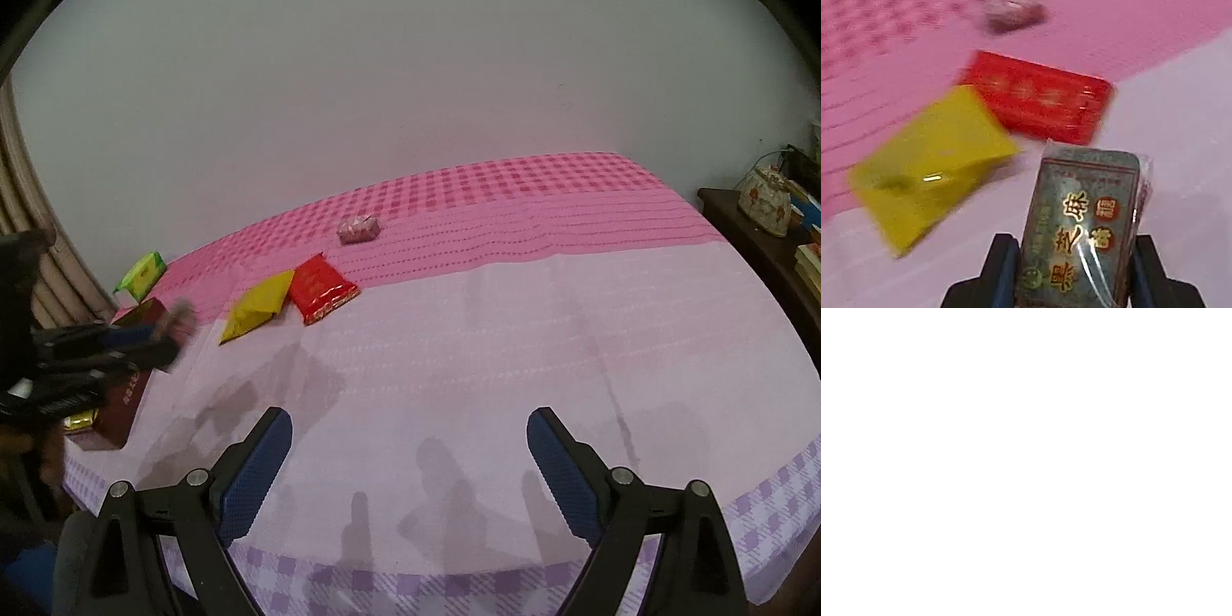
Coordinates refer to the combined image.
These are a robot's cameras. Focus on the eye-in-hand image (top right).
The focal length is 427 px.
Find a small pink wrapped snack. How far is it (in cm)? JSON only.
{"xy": [1013, 7], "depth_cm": 32.2}
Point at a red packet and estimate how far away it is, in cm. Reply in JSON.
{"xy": [1039, 96], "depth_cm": 27.1}
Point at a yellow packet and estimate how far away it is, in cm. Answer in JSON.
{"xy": [932, 169], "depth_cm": 22.7}
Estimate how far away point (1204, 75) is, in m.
0.30
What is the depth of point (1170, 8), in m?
0.35
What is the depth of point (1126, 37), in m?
0.33
